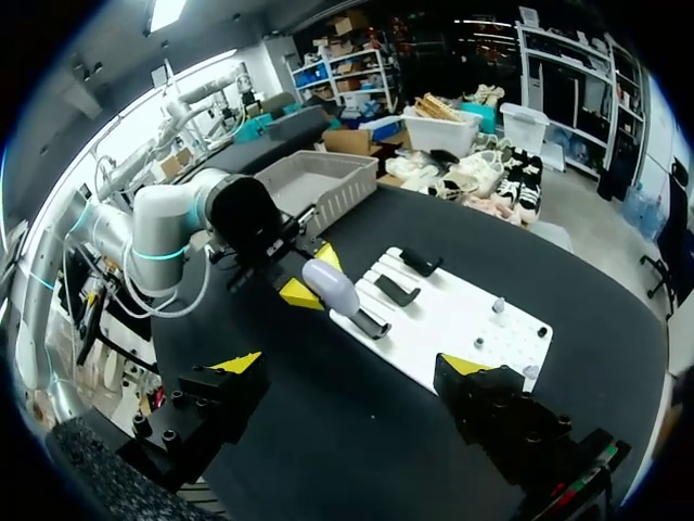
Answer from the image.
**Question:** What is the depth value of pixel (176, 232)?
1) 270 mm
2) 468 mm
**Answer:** 1

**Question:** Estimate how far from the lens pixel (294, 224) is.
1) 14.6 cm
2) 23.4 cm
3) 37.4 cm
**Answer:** 2

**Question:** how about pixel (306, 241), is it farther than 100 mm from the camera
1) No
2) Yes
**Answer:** 2

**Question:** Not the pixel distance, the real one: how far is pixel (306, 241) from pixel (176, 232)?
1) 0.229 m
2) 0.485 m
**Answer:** 1

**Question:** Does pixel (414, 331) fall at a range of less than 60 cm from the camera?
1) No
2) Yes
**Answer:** 2

